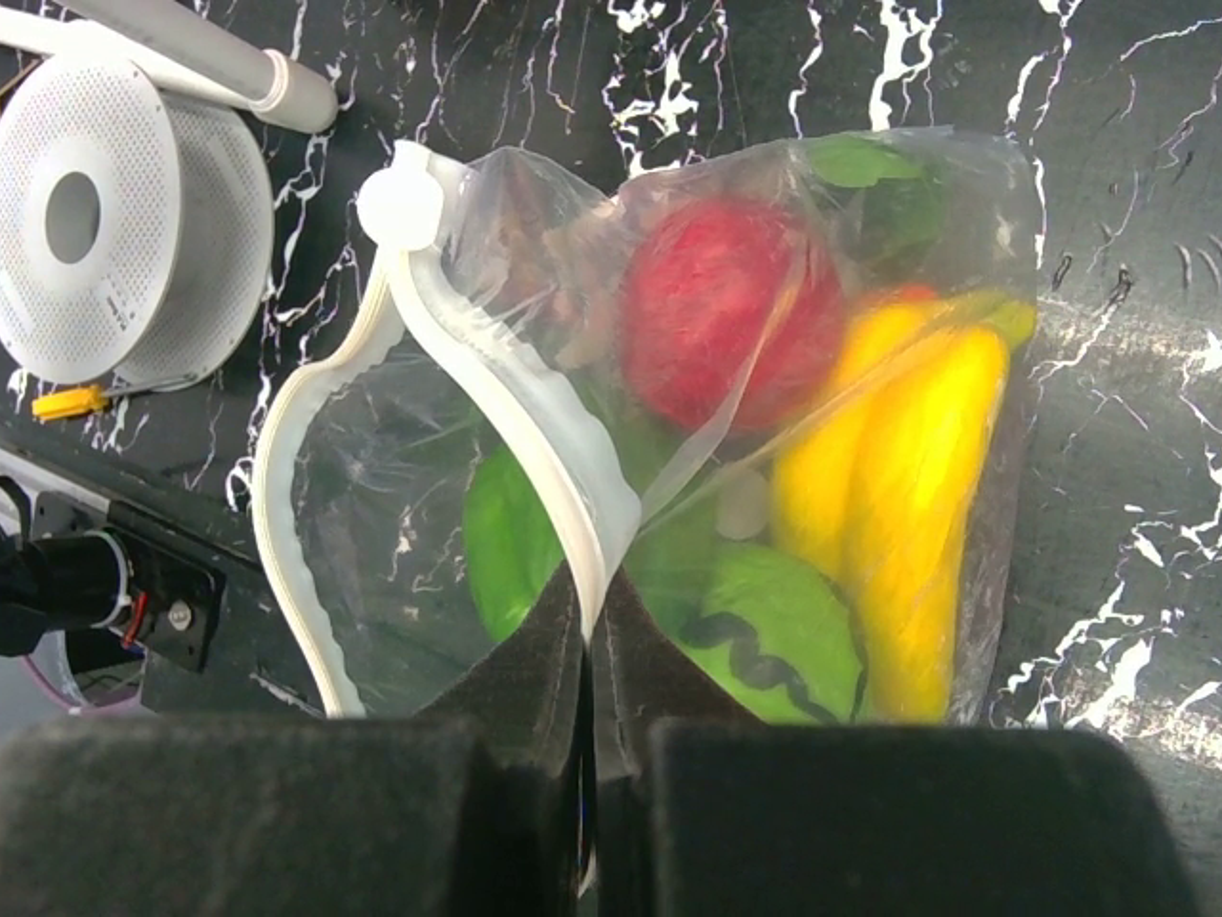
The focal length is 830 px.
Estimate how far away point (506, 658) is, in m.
0.097
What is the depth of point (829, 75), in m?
0.360
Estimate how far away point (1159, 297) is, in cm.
30.8
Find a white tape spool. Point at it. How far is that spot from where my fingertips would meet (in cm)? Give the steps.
Where the fingertips would meet: at (588, 573), depth ≈ 14.9 cm
White tape spool: at (123, 211), depth ≈ 46.7 cm
Forward = object depth - fingertip depth = 46.7 - 14.9 = 31.8 cm
Right of the fingertips ≈ -26.9 cm
Down from the fingertips ≈ -16.5 cm
Distance = √(forward² + right² + down²) = √(31.8² + (-26.9)² + (-16.5)²) = 44.8 cm
